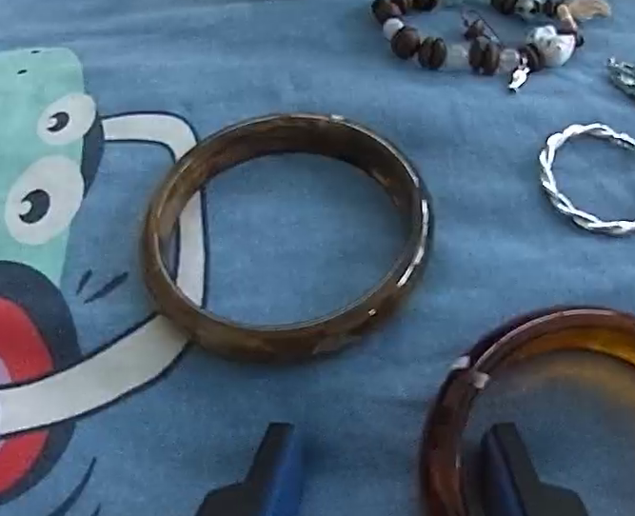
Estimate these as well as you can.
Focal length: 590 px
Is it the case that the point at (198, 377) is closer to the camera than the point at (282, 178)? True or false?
True
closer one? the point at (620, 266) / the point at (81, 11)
The point at (620, 266)
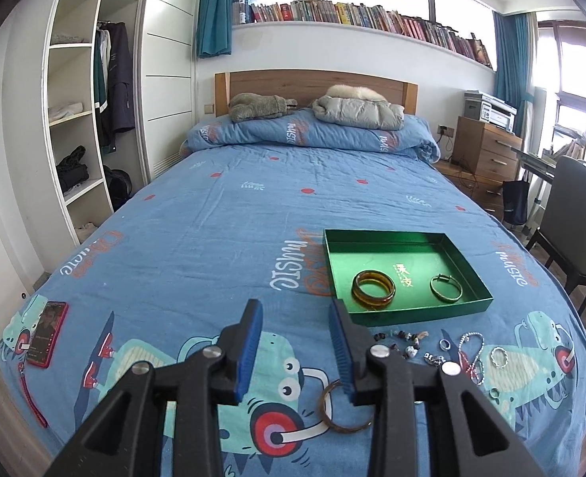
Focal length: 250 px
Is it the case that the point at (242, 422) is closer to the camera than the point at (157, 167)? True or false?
True
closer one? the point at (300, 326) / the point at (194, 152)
The point at (300, 326)
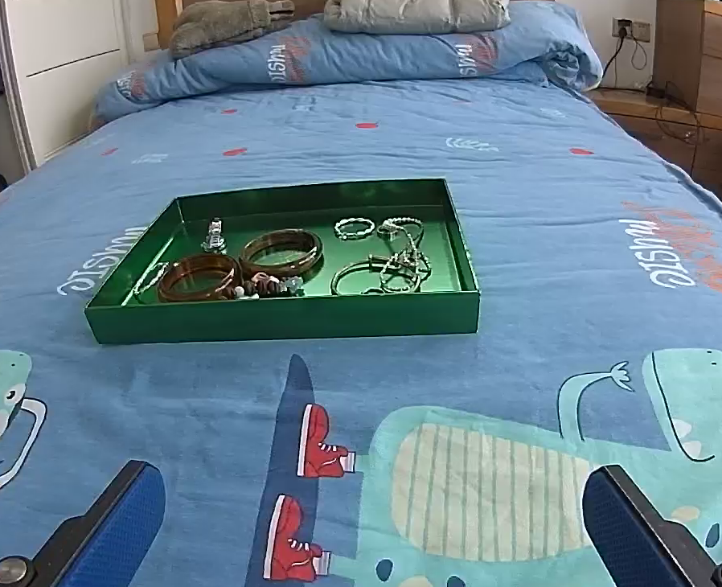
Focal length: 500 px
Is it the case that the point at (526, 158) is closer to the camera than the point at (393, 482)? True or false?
False
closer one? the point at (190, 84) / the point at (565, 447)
The point at (565, 447)
